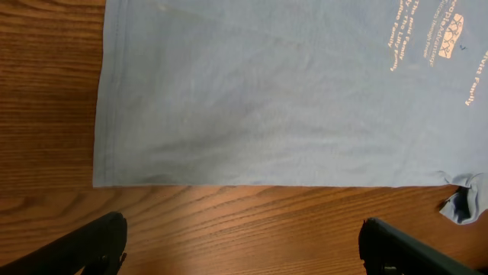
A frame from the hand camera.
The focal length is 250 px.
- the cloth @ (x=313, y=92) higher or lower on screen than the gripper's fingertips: higher
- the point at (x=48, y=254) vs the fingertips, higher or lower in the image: lower
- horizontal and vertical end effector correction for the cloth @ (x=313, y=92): right 6.6 cm, up 0.7 cm
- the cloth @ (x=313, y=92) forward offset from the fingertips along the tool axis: 16.1 cm
